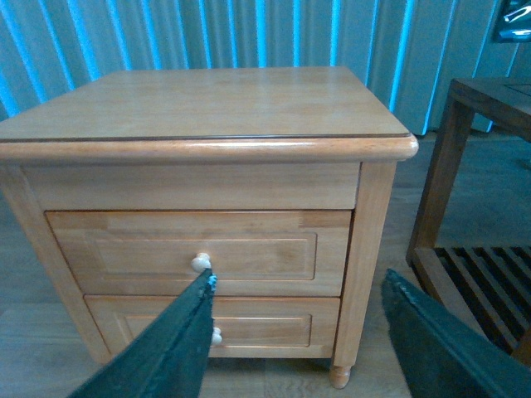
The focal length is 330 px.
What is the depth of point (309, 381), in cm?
61.8
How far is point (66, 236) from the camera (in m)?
0.420
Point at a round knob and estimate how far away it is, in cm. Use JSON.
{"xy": [202, 260], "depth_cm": 41.1}
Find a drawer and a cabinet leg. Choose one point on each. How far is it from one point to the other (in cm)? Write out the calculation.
Drawer: pixel (266, 253), depth ≈ 42.2 cm
Cabinet leg: pixel (340, 373), depth ≈ 57.6 cm
Gap across the image ≈ 26.9 cm
Depth gap = 57.6 − 42.2 = 15.4 cm
Total distance = √(gap across the image² + depth gap²) = √(26.9² + 15.4²) = 31.0 cm
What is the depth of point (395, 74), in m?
1.492
